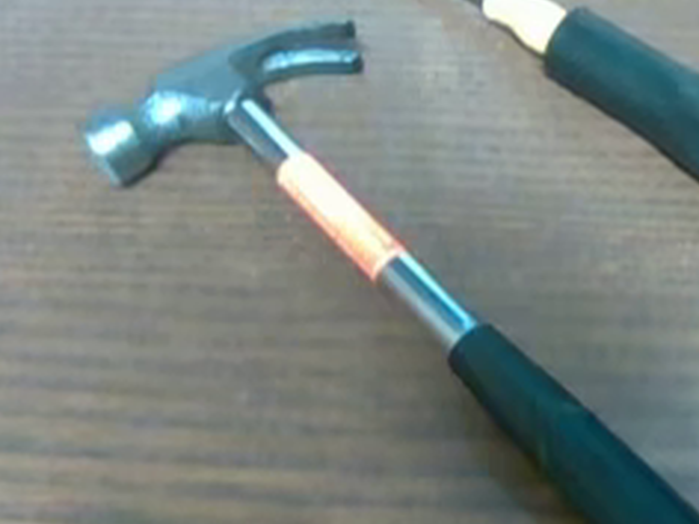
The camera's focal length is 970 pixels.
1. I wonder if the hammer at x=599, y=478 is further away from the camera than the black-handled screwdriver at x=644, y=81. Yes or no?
no
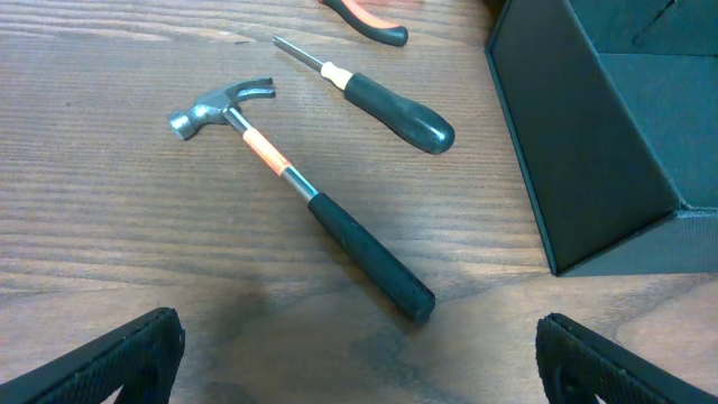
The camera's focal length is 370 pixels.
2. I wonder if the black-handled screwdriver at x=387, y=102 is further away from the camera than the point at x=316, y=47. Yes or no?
no
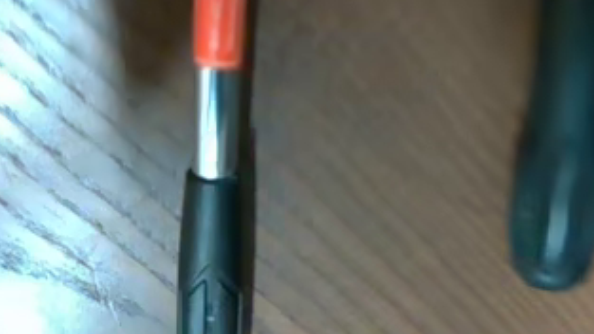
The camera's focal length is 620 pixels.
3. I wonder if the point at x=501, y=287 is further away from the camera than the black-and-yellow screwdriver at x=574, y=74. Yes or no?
yes
